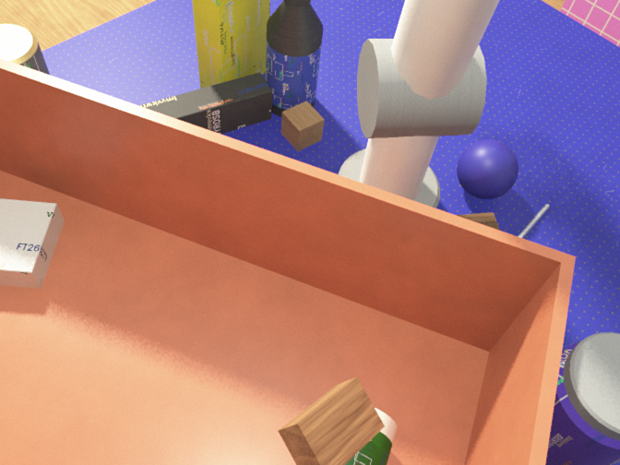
Q: Next: the cube near 302,125 or the block near 332,426, which is closer to the camera?
A: the block
Q: The surface at 300,447 or the surface at 302,73: which one is farther away from the camera?
A: the surface at 302,73
Q: I'd like the distance from the camera to the ball near 487,169. Give it in metres.
A: 0.646 m
Q: Using depth, how far is the surface at 551,229 from the surface at 581,442, in metres?
A: 0.304 m
